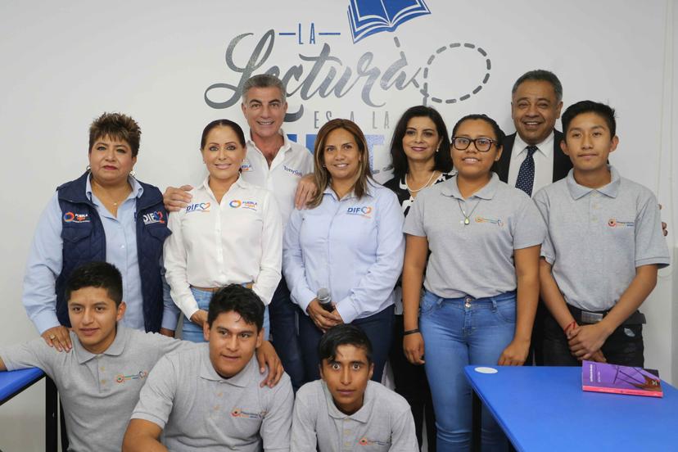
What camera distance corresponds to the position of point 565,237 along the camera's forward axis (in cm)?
225

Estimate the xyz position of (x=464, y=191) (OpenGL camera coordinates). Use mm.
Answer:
(537, 149, -2289)

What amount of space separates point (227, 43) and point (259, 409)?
209 cm

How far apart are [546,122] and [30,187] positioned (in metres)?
2.90

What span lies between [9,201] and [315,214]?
1.97 meters

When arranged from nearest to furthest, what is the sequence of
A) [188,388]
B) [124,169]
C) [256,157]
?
[188,388], [124,169], [256,157]

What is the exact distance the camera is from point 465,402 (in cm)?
225

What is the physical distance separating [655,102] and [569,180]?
45.6 inches

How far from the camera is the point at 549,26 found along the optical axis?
302 cm

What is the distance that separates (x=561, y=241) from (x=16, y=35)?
10.4ft

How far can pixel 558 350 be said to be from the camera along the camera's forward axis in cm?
226

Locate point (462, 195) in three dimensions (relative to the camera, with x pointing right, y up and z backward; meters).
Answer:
(0.53, 0.13, -2.29)

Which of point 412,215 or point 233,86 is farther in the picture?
point 233,86

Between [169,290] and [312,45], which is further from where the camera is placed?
[312,45]

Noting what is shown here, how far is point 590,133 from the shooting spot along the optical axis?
222 centimetres

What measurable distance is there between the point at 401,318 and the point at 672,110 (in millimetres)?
1944

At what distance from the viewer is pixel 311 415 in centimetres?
198

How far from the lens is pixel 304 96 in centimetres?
310

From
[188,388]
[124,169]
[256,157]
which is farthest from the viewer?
[256,157]

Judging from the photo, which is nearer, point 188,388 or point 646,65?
point 188,388

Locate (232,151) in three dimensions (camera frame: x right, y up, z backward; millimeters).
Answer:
(-464, 324, -2342)

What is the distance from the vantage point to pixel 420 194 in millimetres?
2385

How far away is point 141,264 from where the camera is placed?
2.30 m
